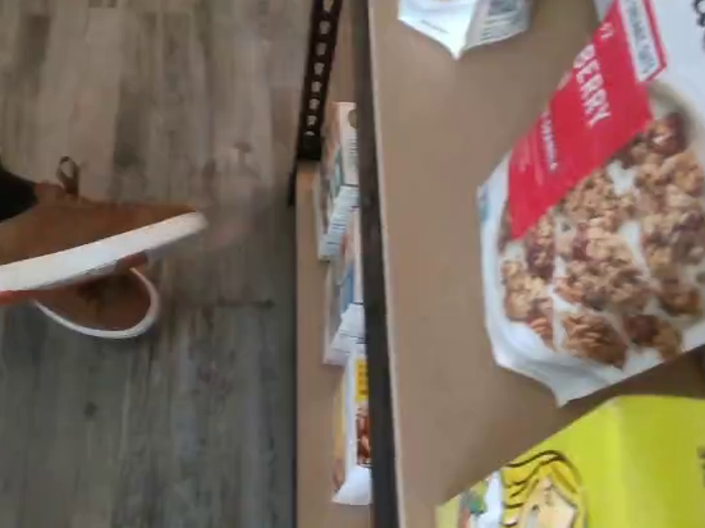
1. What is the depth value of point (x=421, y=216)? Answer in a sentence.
Point (x=421, y=216) sits about 38.5 centimeters away.
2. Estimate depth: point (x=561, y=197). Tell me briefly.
Maybe 30.2 centimeters.
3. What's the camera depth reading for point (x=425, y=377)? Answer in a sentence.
The camera is 34.6 centimeters from point (x=425, y=377).
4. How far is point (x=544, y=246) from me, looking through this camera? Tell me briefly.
Depth: 31.0 centimeters.
